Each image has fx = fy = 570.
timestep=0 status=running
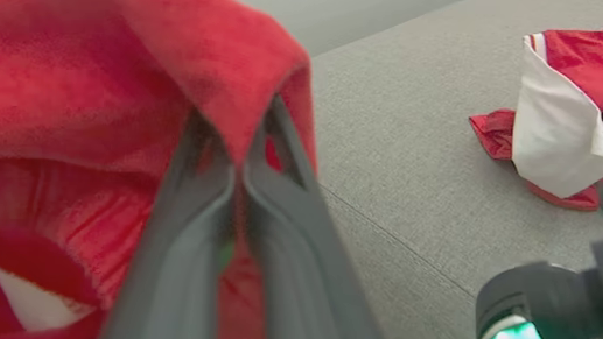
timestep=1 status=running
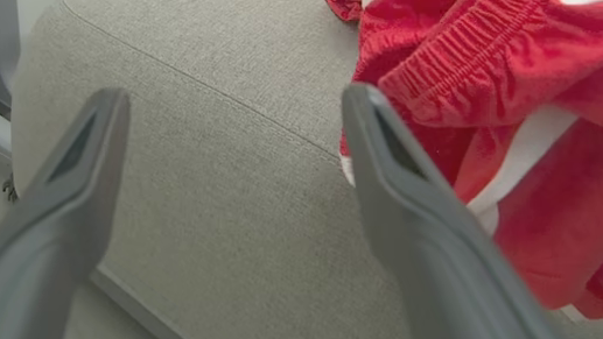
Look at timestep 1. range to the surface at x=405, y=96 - 8.4 inches.
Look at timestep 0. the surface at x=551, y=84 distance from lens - 17.6 inches.
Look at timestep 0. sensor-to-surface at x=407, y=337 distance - 18.6 inches.
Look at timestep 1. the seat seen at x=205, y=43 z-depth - 16.8 inches.
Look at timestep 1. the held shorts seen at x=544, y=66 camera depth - 7.4 inches.
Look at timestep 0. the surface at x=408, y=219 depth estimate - 19.3 inches.
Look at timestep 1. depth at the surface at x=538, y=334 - 2.5 inches.
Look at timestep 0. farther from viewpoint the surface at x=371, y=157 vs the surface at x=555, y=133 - The surface at x=371, y=157.
